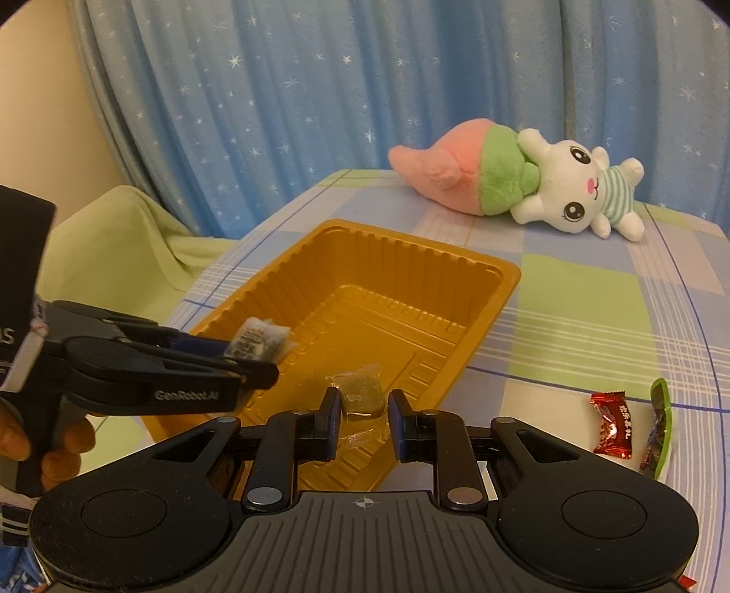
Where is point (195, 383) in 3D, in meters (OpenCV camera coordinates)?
(-0.073, 0.029, 0.133)

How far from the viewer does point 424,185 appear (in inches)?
17.99

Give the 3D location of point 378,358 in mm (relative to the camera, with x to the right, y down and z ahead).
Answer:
(12, 38, 297)

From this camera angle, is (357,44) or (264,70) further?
(264,70)

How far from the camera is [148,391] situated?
113 mm

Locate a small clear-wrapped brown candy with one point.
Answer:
(360, 394)

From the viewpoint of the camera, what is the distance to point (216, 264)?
486 millimetres

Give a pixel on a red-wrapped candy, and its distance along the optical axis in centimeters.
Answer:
(612, 426), 18.7 centimeters

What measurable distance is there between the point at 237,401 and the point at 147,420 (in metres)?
0.117

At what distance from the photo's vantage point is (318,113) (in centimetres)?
67.4

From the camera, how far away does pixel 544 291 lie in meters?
0.316

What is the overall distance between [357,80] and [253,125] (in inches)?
12.45

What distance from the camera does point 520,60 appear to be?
38.1cm

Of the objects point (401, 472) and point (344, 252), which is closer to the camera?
point (401, 472)

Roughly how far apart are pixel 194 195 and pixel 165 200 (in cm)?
14.0

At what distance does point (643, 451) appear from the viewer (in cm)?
17.6

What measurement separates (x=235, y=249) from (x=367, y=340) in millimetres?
310

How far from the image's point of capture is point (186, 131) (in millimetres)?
862

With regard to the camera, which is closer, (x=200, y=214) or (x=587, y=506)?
(x=587, y=506)
